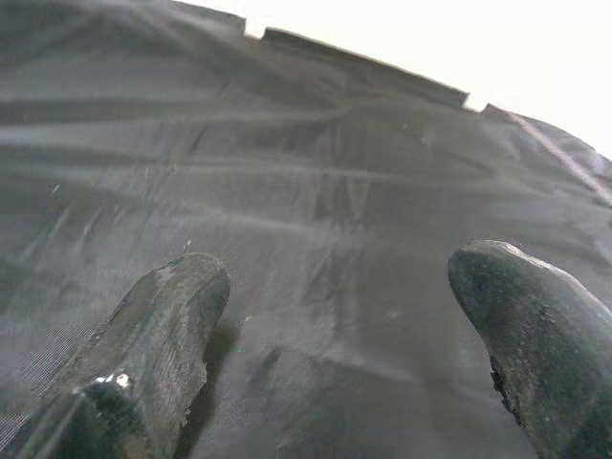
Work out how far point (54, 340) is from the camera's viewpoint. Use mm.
115
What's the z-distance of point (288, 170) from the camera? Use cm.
21.5
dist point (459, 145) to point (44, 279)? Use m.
0.311
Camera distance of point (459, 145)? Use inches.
13.1
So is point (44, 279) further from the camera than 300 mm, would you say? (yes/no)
No.
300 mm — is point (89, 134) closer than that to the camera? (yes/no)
Yes.
